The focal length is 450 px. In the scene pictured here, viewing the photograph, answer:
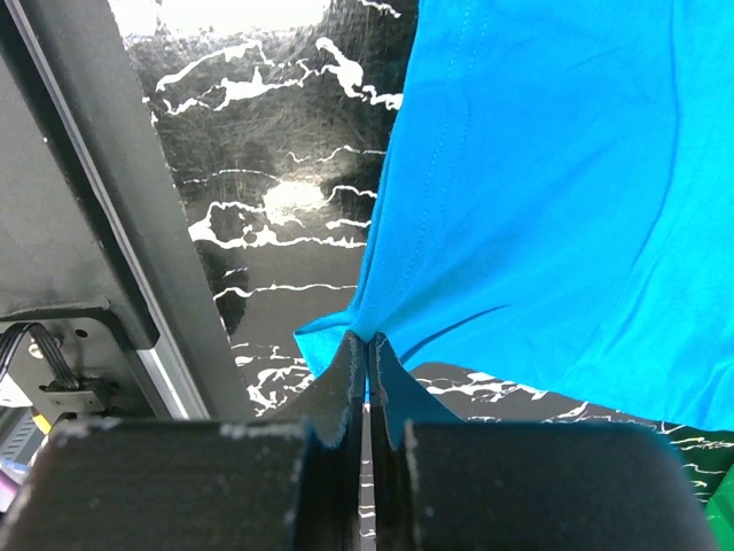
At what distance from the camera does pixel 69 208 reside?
0.640 ft

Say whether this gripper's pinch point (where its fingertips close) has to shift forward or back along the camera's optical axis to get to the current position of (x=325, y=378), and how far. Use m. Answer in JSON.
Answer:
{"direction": "back", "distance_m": 0.048}

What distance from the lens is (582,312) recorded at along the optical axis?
0.230m

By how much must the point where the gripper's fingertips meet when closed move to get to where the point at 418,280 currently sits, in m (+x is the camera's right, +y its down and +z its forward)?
(0.023, -0.019, 0.056)

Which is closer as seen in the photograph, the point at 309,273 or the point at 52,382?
the point at 309,273

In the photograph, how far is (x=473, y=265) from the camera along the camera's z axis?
204mm

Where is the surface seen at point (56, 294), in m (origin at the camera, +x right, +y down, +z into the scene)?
(-0.158, 0.007, 0.222)

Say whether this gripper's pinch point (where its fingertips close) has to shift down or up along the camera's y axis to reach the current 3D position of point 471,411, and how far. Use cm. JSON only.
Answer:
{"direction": "down", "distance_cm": 6.4}

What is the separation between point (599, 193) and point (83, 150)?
0.218 m

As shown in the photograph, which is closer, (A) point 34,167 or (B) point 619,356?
(A) point 34,167

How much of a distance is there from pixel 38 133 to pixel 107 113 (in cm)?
3.0

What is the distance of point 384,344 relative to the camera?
0.418ft

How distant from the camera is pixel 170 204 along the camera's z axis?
203 mm

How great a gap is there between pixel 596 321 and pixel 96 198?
0.824 feet

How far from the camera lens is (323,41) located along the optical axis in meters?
0.158

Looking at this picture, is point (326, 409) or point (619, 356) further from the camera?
point (619, 356)

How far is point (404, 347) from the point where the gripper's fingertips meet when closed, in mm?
75

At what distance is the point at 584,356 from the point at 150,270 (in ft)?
0.776

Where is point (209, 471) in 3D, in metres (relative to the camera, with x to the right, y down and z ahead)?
(-0.012, 0.014, 0.032)

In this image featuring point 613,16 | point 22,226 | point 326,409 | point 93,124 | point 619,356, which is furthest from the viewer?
point 619,356

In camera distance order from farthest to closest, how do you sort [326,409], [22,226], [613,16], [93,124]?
1. [22,226]
2. [93,124]
3. [613,16]
4. [326,409]

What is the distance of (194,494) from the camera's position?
1.21 inches

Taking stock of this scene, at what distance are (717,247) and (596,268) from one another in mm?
56

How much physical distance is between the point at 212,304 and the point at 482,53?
175mm

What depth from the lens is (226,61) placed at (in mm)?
162

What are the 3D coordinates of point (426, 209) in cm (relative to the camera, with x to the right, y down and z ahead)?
(2.3, -2.9, 18.6)

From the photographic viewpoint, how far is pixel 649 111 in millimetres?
172
